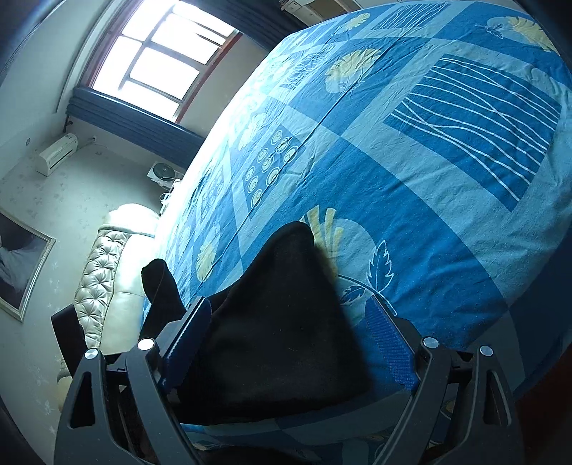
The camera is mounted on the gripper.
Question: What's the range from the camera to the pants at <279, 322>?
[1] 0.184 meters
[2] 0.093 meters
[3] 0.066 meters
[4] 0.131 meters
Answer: 1

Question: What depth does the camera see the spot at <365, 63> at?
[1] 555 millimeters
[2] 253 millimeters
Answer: 2

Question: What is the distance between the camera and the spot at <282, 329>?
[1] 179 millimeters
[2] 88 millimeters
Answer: 1

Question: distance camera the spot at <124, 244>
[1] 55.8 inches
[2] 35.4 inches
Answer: 1

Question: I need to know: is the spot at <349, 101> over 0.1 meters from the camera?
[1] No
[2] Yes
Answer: 2

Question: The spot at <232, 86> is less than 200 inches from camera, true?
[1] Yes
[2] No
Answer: 1

